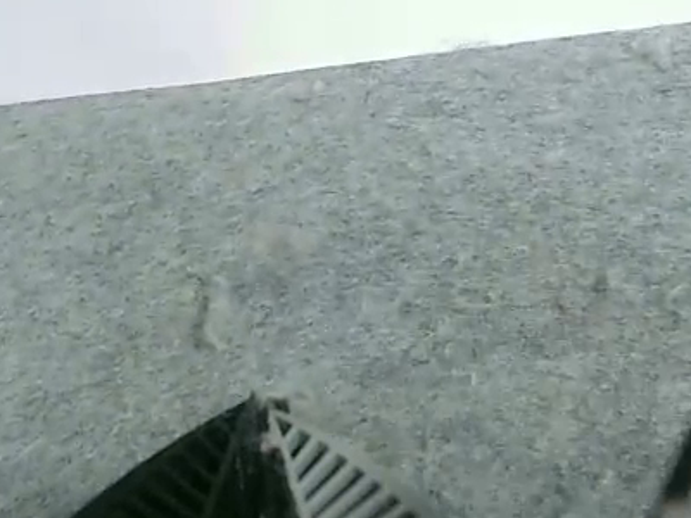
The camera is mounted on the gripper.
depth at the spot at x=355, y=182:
364 mm
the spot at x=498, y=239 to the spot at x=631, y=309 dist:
61 mm
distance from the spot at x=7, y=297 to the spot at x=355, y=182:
164 mm
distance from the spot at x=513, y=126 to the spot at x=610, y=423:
181 mm
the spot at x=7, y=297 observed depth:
332 mm
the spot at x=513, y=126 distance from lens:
383 mm
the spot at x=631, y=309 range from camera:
278 mm
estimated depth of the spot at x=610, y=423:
241 mm
